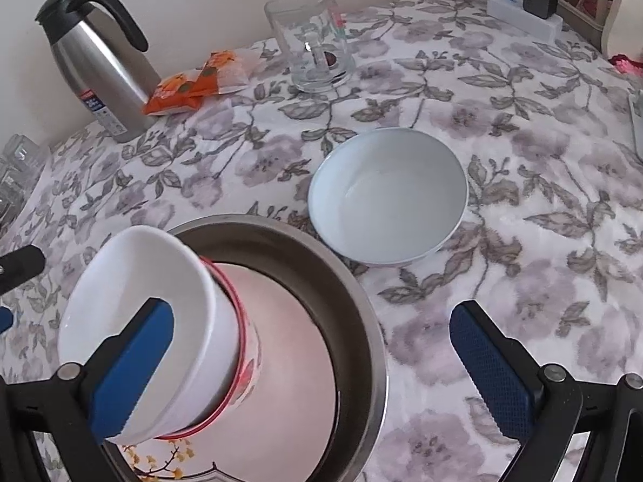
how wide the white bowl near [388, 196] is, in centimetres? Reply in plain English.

The white bowl near [388, 196] is approximately 11.4 cm in width.

